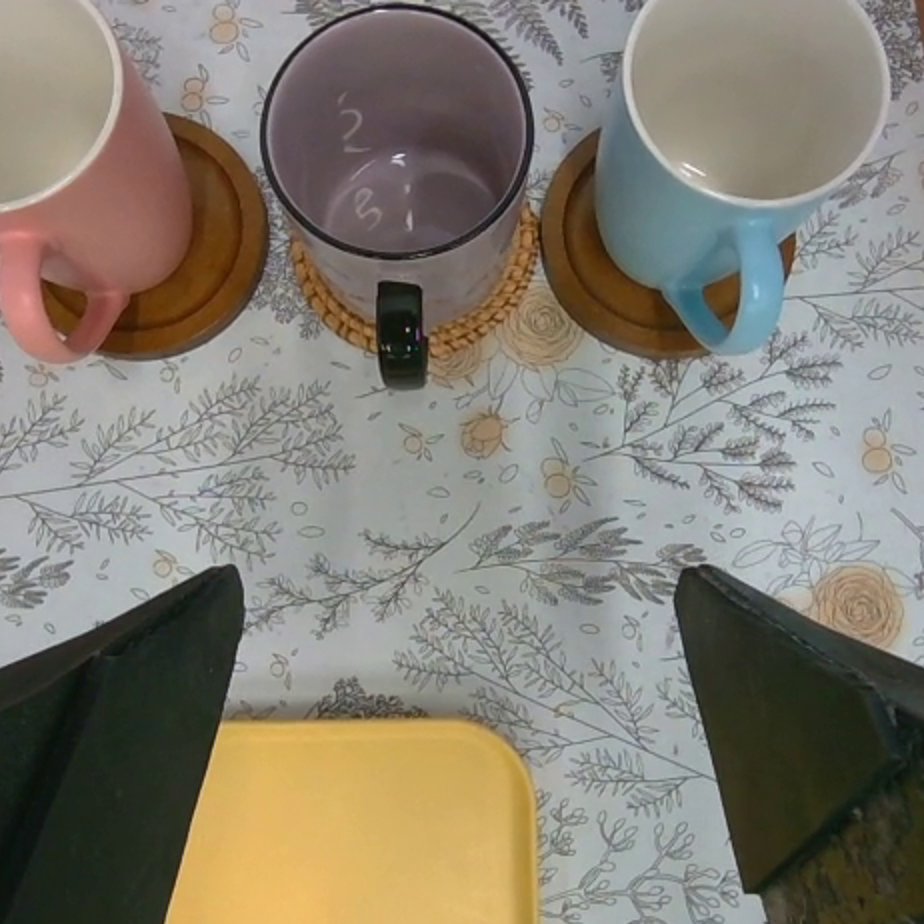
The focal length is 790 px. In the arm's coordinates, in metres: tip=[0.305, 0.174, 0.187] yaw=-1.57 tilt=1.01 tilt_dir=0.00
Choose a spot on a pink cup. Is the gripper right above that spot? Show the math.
Pink cup: pixel (5, 111)
Where the gripper would land: (466, 592)
Gap right in the picture ≈ -0.167 m
Gap up in the picture ≈ 0.173 m
Picture right, in the arm's axes = (cos(yaw), sin(yaw)) = (cos(-1.57), sin(-1.57)) = (0.001, -1.000)
Picture up, in the arm's axes = (-sin(yaw), cos(yaw)) = (1.000, 0.001)
Move = gap right × picture right + gap up × picture up = -0.167 × (0.001, -1.000) + 0.173 × (1.000, 0.001) = (0.173, 0.167) m
Target = tip + move = (0.305, 0.174) + (0.173, 0.167) = (0.478, 0.341) m
Length of the move = √(0.173² + 0.167²) = 0.240 m
Lined up (within 0.02 m)? 0.240 ≥ 0.02, so no
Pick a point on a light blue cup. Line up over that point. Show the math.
Light blue cup: pixel (751, 101)
Where the gripper would land: (466, 592)
Gap right in the picture ≈ 0.105 m
Gap up in the picture ≈ 0.177 m
Picture right, in the arm's axes = (cos(yaw), sin(yaw)) = (cos(-1.57), sin(-1.57)) = (0.001, -1.000)
Picture up, in the arm's axes = (-sin(yaw), cos(yaw)) = (1.000, 0.001)
Move = gap right × picture right + gap up × picture up = 0.105 × (0.001, -1.000) + 0.177 × (1.000, 0.001) = (0.177, -0.105) m
Target = tip + move = (0.305, 0.174) + (0.177, -0.105) = (0.482, 0.069) m
Length of the move = √(0.177² + (-0.105)²) = 0.206 m
Lined up before moving (within 0.02 m)? 0.206 ≥ 0.02, so no
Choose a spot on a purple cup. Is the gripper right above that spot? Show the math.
Purple cup: pixel (397, 125)
Where the gripper would land: (466, 592)
Gap right in the picture ≈ -0.027 m
Gap up in the picture ≈ 0.184 m
Picture right, in the arm's axes = (cos(yaw), sin(yaw)) = (cos(-1.57), sin(-1.57)) = (0.001, -1.000)
Picture up, in the arm's axes = (-sin(yaw), cos(yaw)) = (1.000, 0.001)
Move = gap right × picture right + gap up × picture up = -0.027 × (0.001, -1.000) + 0.184 × (1.000, 0.001) = (0.184, 0.027) m
Target = tip + move = (0.305, 0.174) + (0.184, 0.027) = (0.489, 0.201) m
Length of the move = √(0.184² + 0.027²) = 0.186 m
Lined up (within 0.02 m)? 0.186 ≥ 0.02, so no
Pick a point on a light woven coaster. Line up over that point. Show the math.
Light woven coaster: pixel (343, 321)
Where the gripper would land: (466, 592)
Gap right in the picture ≈ -0.052 m
Gap up in the picture ≈ 0.115 m
Picture right, in the arm's axes = (cos(yaw), sin(yaw)) = (cos(-1.57), sin(-1.57)) = (0.001, -1.000)
Picture up, in the arm's axes = (-sin(yaw), cos(yaw)) = (1.000, 0.001)
Move = gap right × picture right + gap up × picture up = -0.052 × (0.001, -1.000) + 0.115 × (1.000, 0.001) = (0.115, 0.052) m
Target = tip + move = (0.305, 0.174) + (0.115, 0.052) = (0.420, 0.226) m
Length of the move = √(0.115² + 0.052²) = 0.126 m
Lined up before moving (within 0.02 m)? 0.126 ≥ 0.02, so no
